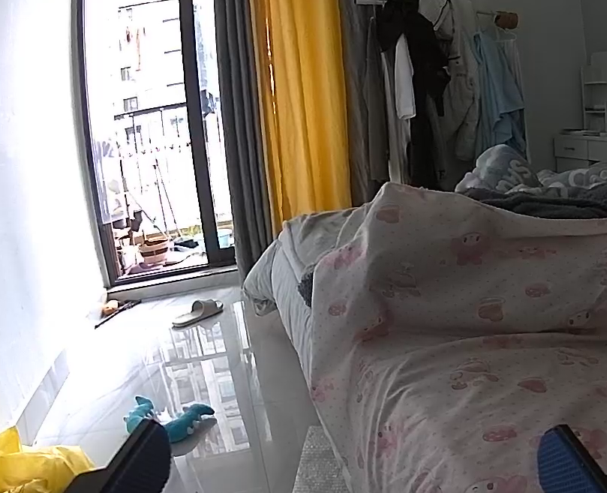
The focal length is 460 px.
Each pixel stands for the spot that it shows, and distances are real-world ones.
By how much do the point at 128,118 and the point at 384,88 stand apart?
5.684 ft

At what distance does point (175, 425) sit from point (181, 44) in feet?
6.371

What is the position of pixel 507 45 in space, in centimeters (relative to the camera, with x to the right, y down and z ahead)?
(101.9, -107.5, 207.0)

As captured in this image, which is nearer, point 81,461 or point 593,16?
point 81,461

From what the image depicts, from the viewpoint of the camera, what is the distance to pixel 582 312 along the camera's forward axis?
0.470 meters

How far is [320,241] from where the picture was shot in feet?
3.695

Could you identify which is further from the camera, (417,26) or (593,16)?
(593,16)

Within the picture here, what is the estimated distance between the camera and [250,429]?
3.686 feet

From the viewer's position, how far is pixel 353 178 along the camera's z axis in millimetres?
2263

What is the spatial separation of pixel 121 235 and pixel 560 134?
109.44 inches

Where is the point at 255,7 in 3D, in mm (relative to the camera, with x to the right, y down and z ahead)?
(-245, -1113, 1942)

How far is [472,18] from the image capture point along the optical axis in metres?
2.065

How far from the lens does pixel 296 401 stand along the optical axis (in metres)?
1.236

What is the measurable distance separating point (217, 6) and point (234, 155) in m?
0.723

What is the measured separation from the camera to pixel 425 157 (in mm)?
2071

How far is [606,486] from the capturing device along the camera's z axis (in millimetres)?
72
